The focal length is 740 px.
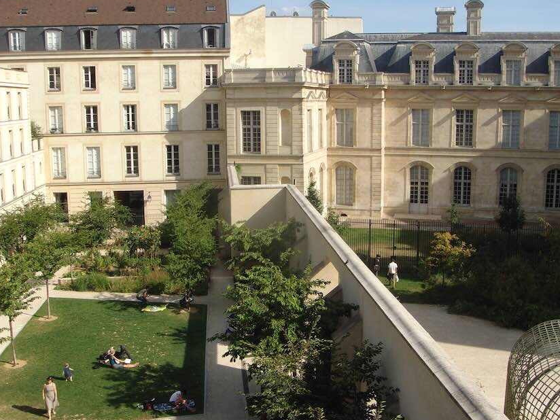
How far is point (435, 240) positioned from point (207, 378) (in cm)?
1208

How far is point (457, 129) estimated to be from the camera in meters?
39.8

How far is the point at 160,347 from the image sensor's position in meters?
21.3

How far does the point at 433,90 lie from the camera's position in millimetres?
39488

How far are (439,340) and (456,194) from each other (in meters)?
20.2

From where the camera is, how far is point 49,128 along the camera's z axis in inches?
1550

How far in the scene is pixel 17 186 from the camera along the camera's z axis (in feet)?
116

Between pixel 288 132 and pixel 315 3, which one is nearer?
pixel 288 132

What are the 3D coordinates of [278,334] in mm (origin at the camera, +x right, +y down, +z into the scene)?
(-20, 2458, 14679)

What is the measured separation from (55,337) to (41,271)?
3.49 metres

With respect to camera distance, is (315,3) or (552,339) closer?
(552,339)

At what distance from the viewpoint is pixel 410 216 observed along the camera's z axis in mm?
40334

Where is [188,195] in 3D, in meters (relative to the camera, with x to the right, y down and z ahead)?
(-4.12, -0.66, 33.61)

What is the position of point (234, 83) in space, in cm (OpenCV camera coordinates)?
(-216, -607, 3578)

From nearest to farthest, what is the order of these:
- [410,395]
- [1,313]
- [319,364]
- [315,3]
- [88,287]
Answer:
[410,395] → [319,364] → [1,313] → [88,287] → [315,3]

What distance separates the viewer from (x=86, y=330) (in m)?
22.9

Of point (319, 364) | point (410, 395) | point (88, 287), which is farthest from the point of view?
point (88, 287)

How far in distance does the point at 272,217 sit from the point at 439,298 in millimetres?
6616

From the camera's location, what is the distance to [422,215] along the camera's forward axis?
40422mm

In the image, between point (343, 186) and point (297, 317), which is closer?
point (297, 317)

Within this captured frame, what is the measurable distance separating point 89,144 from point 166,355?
2146 centimetres

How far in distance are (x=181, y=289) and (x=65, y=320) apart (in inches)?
181

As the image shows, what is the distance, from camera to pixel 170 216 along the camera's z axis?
100ft
